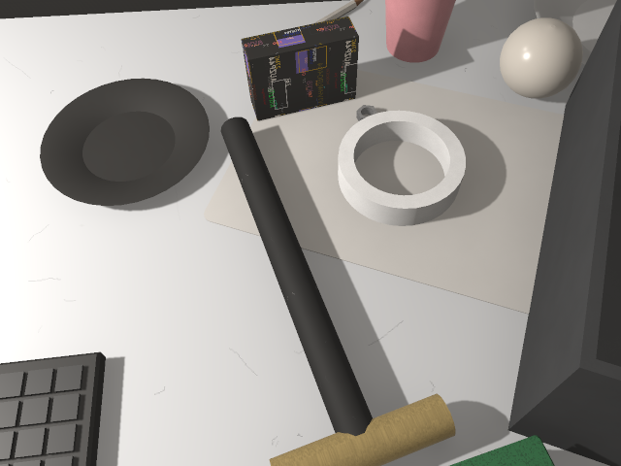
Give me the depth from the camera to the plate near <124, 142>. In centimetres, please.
48.9 cm
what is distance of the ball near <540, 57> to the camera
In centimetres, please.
45.6 cm
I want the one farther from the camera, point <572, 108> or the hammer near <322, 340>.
point <572, 108>
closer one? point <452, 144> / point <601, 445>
point <601, 445>
